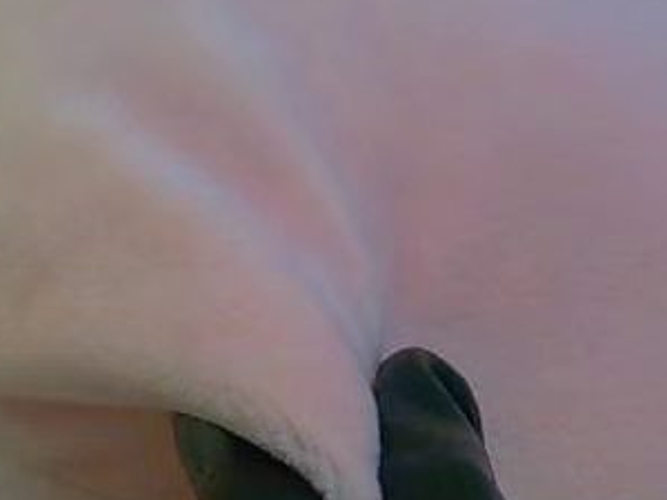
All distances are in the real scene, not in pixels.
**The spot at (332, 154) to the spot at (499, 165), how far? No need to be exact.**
26 millimeters

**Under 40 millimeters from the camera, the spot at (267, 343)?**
no

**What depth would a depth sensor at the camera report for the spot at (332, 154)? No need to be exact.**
116 millimeters

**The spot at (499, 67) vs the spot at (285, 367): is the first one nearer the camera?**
no

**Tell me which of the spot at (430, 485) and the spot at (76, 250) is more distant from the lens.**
the spot at (76, 250)

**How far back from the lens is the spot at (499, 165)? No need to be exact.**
130 millimeters

